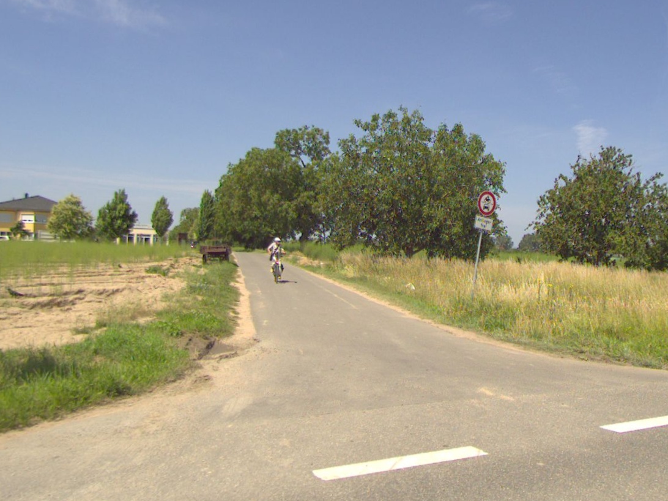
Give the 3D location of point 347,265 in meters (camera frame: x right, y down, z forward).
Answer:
(0.70, 0.74, 30.18)

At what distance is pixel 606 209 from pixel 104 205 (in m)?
67.0

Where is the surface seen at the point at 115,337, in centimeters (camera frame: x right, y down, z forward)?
(-320, 125, 918)

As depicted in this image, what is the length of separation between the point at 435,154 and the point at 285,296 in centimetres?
1691

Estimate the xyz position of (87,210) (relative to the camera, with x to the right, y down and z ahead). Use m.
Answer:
(-32.10, -4.98, 82.11)

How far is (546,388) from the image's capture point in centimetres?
745

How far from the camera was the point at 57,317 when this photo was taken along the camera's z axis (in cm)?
1196

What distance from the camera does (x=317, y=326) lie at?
1256 cm

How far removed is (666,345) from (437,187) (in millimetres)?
23003

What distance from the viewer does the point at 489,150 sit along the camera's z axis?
3006 centimetres

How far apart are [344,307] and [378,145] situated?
19.5 meters

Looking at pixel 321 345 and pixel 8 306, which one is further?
pixel 8 306

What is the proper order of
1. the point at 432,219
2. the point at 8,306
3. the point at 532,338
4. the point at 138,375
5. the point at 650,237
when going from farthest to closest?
the point at 650,237 → the point at 432,219 → the point at 8,306 → the point at 532,338 → the point at 138,375

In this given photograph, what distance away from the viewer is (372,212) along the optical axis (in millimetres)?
32670

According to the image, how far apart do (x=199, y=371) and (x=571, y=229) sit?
30796mm

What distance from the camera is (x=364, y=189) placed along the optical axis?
29990mm

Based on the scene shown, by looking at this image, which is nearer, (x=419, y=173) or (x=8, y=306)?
(x=8, y=306)

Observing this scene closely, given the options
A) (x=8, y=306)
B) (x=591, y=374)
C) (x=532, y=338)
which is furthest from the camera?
(x=8, y=306)

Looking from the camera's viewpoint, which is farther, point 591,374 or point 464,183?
point 464,183

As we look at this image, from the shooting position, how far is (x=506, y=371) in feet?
27.5

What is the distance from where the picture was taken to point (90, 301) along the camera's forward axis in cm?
1424

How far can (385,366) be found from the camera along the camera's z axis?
334 inches

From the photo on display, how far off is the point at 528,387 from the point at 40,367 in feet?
19.3
